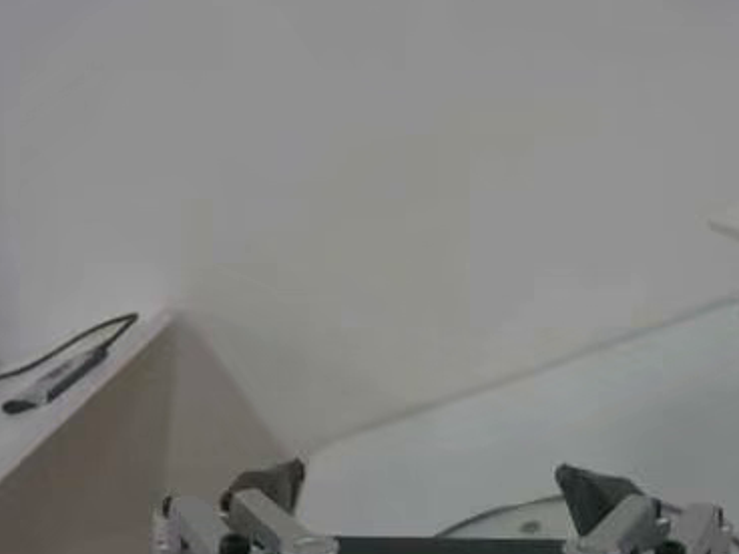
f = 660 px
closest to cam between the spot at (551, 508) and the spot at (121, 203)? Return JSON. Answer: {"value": "spot at (551, 508)"}
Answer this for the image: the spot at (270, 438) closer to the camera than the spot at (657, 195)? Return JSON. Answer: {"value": false}
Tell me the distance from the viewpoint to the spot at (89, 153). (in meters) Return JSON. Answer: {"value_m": 0.657}
